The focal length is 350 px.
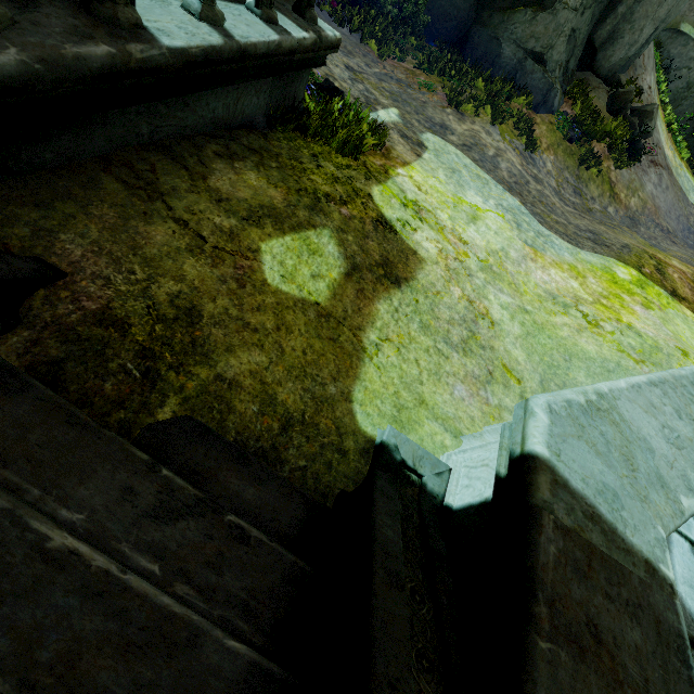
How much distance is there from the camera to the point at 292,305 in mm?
2436

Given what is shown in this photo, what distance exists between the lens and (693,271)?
8.66 metres

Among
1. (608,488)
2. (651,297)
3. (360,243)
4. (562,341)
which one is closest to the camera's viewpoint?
(608,488)

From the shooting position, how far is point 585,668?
1027 millimetres

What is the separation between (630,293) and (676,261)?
4618 millimetres

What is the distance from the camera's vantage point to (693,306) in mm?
6871

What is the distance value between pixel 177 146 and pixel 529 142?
32.8 feet

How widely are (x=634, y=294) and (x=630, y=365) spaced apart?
2.71 metres

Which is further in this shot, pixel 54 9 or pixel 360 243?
pixel 360 243

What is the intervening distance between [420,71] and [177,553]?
12057 mm

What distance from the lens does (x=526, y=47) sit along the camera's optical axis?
9844 millimetres

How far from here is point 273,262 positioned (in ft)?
8.20

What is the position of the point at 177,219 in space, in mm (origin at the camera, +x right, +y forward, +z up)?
(-1075, 2197, 807)

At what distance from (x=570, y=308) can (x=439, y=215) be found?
86.3 inches

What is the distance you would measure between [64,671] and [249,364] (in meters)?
1.39

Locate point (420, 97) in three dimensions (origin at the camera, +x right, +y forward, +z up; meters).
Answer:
(1.78, 8.45, 6.08)

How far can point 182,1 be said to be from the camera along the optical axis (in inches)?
91.5

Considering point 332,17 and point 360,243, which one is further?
point 332,17

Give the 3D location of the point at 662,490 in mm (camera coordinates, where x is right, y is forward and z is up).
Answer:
(1506, 1659, -687)

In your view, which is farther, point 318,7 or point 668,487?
point 318,7

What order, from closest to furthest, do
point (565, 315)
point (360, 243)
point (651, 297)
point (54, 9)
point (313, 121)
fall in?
1. point (54, 9)
2. point (360, 243)
3. point (313, 121)
4. point (565, 315)
5. point (651, 297)

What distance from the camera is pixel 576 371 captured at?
150 inches

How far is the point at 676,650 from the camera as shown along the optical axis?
1.20 metres
